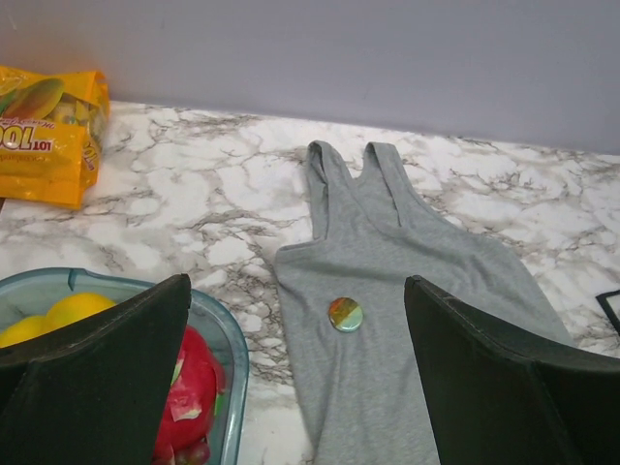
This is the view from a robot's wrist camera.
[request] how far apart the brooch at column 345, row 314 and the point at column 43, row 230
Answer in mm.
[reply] 378 mm
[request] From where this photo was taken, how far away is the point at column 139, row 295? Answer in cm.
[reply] 11.9 cm
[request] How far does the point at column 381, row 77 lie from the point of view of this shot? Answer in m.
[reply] 0.588 m
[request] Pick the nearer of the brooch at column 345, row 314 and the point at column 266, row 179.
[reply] the brooch at column 345, row 314
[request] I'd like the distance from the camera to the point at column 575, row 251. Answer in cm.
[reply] 63.4 cm
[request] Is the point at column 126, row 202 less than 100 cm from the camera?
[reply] yes
